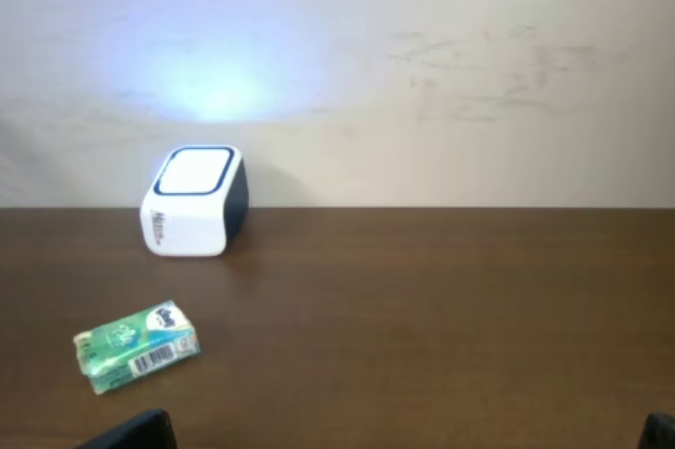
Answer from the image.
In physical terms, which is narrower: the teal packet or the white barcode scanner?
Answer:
the teal packet
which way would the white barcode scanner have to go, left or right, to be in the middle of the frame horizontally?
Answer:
right
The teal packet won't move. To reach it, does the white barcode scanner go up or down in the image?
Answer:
down
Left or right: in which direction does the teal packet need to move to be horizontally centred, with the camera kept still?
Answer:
right
